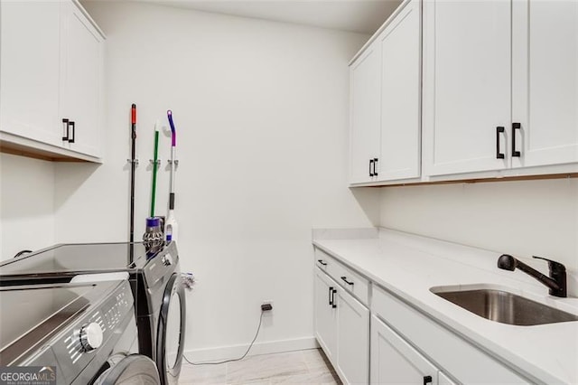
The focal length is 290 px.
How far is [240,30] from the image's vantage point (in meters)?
2.21

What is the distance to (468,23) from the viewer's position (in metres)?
1.19

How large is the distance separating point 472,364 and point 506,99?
2.89ft

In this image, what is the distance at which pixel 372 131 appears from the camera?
198 centimetres

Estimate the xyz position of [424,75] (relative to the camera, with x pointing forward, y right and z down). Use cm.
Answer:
(146, 68, -59)

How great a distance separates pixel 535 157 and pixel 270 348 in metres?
2.08

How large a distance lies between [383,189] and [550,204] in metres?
1.30

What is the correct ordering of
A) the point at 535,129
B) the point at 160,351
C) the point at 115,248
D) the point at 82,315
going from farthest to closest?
the point at 115,248, the point at 160,351, the point at 535,129, the point at 82,315

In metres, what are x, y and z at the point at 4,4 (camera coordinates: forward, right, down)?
(1.15, -1.13, -0.74)

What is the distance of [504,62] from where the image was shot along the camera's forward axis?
1038mm

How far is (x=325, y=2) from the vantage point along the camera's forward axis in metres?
2.03

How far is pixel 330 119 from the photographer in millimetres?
2375

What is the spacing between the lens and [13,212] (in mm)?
1582

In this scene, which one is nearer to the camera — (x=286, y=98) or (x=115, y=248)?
(x=115, y=248)

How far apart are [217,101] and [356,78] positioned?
1.08 meters

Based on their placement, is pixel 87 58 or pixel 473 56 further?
pixel 87 58

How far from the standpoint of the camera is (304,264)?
2334mm

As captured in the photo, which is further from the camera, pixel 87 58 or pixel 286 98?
pixel 286 98

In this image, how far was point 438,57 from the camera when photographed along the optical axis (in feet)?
4.46

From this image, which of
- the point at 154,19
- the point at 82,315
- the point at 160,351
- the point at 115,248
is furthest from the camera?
the point at 154,19

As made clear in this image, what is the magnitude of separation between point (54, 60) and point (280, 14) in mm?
1478

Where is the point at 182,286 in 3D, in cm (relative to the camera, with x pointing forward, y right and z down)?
(156, -57, 51)

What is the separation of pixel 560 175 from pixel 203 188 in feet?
6.41
